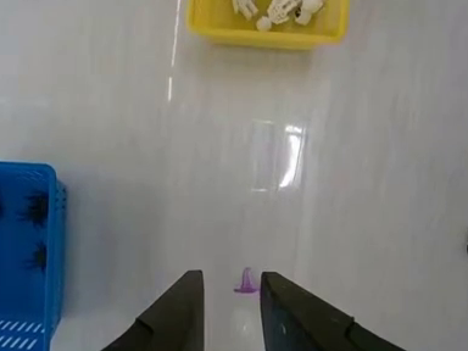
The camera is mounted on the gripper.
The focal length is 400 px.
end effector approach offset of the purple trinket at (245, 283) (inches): 8
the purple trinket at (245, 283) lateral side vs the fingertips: right
